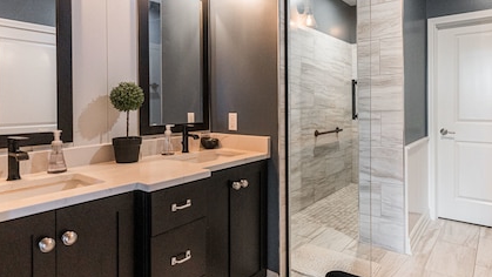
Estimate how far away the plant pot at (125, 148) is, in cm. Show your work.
Endpoints: (111, 144), (141, 144)
Actual size ≈ 16.4 cm
Size in the image = 141 - 111 = 30 px
Focal length ≈ 320 px
Depth = focal length * actual size / size in the image = 320 * 16.4 / 30 = 174.9 cm
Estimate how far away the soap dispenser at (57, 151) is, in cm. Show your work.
Endpoints: (57, 129), (57, 173)
Actual size ≈ 20.9 cm
Size in the image = 173 - 129 = 44 px
Depth = focal length * actual size / size in the image = 320 * 20.9 / 44 = 152.0 cm
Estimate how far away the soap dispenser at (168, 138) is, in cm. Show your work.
Endpoints: (167, 124), (167, 155)
Actual size ≈ 20.0 cm
Size in the image = 155 - 124 = 31 px
Depth = focal length * actual size / size in the image = 320 * 20.0 / 31 = 206.5 cm
